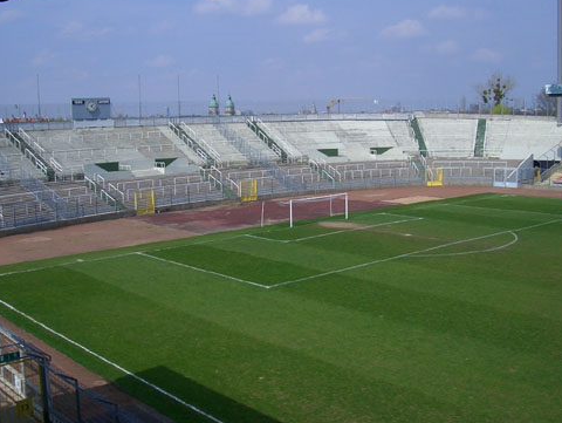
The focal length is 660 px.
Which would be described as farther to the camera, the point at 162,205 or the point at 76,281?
the point at 162,205

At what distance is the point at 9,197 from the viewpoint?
36077 mm

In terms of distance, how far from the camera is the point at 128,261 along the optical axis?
25.4 m

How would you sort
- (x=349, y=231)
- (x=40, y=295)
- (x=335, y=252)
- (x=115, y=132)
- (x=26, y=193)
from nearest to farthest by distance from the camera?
1. (x=40, y=295)
2. (x=335, y=252)
3. (x=349, y=231)
4. (x=26, y=193)
5. (x=115, y=132)

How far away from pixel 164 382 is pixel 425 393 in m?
5.42

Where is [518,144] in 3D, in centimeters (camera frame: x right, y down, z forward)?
(1977, -556, 5483)

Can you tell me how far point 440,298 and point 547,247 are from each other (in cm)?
943

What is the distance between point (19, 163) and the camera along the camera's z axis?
41.2 meters

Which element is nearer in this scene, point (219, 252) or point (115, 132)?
point (219, 252)

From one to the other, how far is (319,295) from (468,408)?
27.0 ft

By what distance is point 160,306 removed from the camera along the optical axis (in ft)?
63.1

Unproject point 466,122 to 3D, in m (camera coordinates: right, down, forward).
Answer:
(16.94, -8.12, 60.03)

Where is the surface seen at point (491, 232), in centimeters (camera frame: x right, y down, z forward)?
(965, 97, 3011)

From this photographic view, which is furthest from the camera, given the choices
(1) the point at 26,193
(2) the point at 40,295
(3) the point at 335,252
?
(1) the point at 26,193

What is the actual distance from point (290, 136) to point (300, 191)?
12.2 meters

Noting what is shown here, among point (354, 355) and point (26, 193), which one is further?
point (26, 193)

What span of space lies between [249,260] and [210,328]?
8.14m

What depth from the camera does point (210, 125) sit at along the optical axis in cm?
5519

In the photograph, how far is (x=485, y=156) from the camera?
55.6 m

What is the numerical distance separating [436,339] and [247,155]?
37.7m

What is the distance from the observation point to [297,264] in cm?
2440

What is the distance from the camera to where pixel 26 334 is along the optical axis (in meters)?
17.0

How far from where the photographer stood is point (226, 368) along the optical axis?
1453 cm
